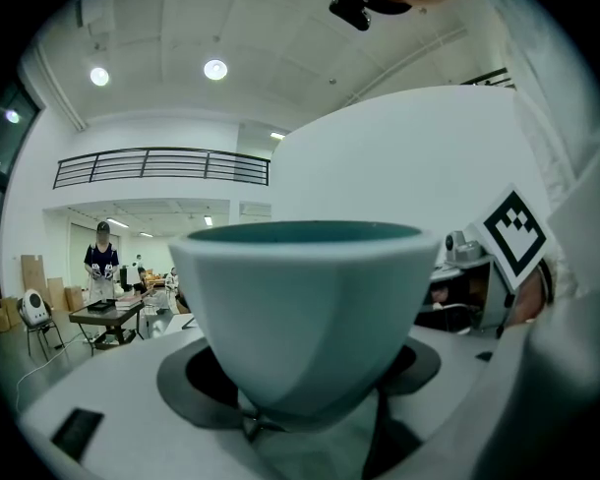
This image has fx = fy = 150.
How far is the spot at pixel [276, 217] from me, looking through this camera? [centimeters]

approximately 317.2 centimeters

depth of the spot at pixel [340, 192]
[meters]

approximately 1.640 meters

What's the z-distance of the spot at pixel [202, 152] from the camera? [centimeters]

approximately 297.7 centimeters

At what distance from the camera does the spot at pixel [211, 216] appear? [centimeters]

approximately 457.7 centimeters

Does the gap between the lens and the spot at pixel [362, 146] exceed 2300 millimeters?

no

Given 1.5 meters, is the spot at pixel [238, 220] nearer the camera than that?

no

